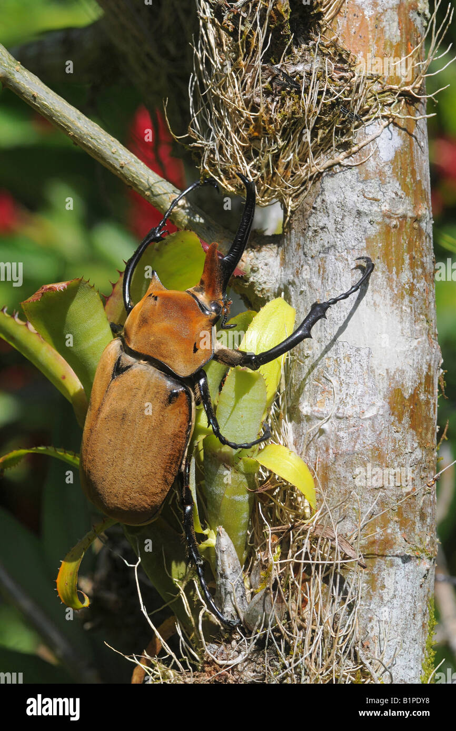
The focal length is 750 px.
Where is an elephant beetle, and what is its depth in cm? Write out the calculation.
Pixel: (168, 385)
Edge pixels: (121, 520), (245, 181)
Size in the image = sqrt((245 - 121)^2 + (520 - 181)^2) = 361 px
Actual size: about 10.0 cm
Depth = focal length * actual size / size in the image = 750 * 10.0 / 361 = 20.8 cm
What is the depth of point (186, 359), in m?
0.211
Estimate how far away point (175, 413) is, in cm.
20.5
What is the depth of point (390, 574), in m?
0.198
